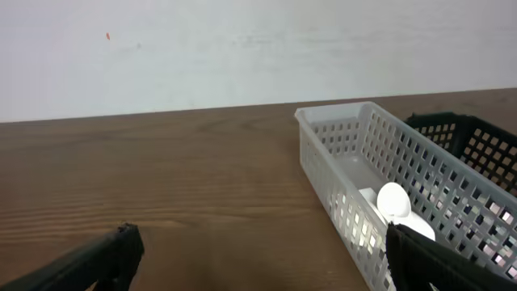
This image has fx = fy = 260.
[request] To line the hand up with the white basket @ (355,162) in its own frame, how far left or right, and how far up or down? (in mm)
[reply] right 152 millimetres / down 136 millimetres
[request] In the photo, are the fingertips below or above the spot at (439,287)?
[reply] above
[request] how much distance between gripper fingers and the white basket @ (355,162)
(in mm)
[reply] 359 millimetres
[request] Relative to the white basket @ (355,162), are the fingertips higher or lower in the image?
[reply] lower
